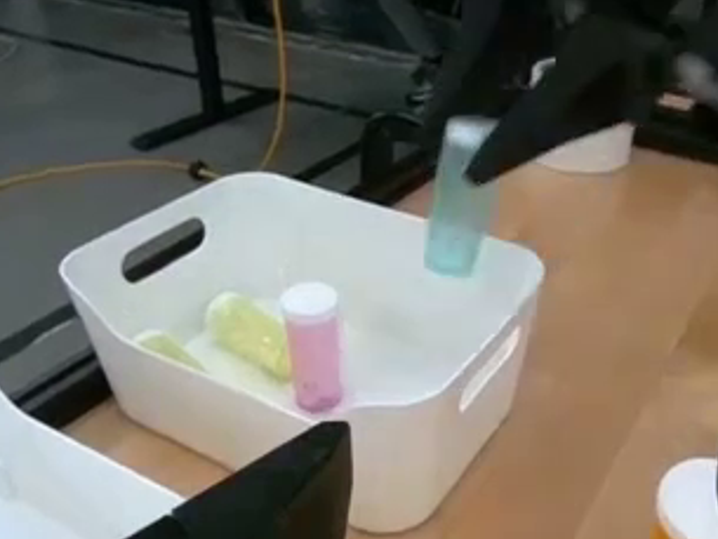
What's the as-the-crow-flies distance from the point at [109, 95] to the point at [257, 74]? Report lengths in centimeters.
about 64.0 centimeters

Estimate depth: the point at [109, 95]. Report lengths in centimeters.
about 346.4 centimeters

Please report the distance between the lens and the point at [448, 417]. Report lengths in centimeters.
about 29.4 centimeters

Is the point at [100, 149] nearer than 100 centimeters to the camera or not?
no

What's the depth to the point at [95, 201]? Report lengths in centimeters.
about 261.0 centimeters

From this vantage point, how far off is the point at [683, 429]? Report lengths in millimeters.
about 362 millimeters

